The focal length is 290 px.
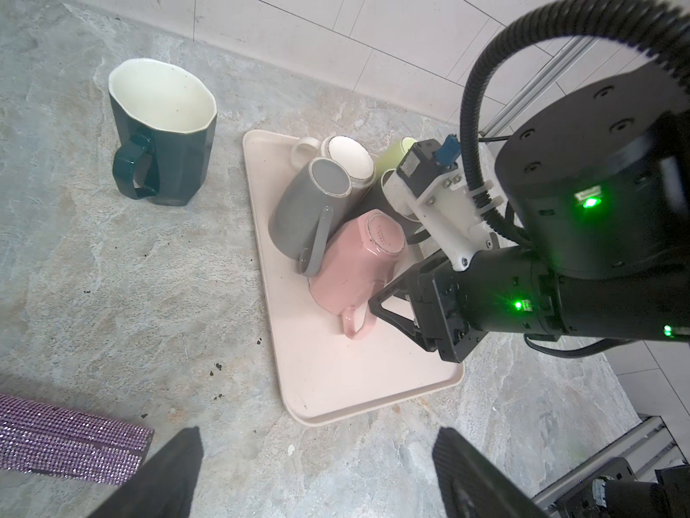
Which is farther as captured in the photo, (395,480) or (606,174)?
(395,480)

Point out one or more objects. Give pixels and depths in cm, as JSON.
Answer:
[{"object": "cream mug", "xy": [350, 156], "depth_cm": 38.6}, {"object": "purple glittery roll", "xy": [16, 431], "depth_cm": 15.7}, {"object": "grey mug", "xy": [303, 215], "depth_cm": 31.7}]

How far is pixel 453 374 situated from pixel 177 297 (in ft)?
1.20

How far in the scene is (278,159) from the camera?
437mm

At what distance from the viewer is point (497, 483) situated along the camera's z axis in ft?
0.23

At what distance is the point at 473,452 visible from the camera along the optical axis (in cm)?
8.1

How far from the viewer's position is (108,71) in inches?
14.37

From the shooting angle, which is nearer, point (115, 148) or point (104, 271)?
point (104, 271)

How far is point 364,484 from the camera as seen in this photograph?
0.938ft

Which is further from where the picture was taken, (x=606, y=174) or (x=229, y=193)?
(x=229, y=193)

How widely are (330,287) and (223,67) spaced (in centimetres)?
40.5

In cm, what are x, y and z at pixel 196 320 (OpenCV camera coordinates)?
(-15.1, 5.9, 27.7)

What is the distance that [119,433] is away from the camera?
0.613ft

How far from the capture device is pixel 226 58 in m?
0.49

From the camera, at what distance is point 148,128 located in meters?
0.23

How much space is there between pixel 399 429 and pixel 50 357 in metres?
0.34

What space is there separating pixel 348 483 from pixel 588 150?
30.6cm

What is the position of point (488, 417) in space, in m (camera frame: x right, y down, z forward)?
(0.196, 0.206, 0.409)
